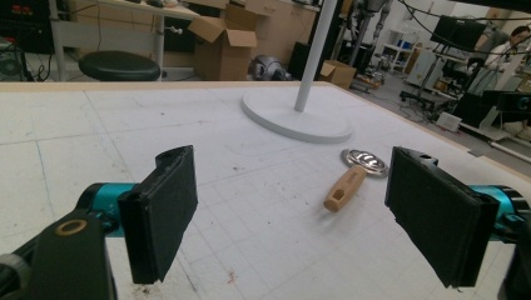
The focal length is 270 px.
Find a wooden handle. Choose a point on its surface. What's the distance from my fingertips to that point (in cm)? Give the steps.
Where the fingertips would meet: pixel (288, 167), depth ≈ 11.4 cm
Wooden handle: pixel (343, 190), depth ≈ 28.0 cm
Forward = object depth - fingertip depth = 28.0 - 11.4 = 16.6 cm
Right of the fingertips ≈ 7.1 cm
Down from the fingertips ≈ 3.5 cm
Distance = √(forward² + right² + down²) = √(16.6² + 7.1² + 3.5²) = 18.4 cm
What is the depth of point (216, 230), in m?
0.229
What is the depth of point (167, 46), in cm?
247.2
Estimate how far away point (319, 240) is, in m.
0.247
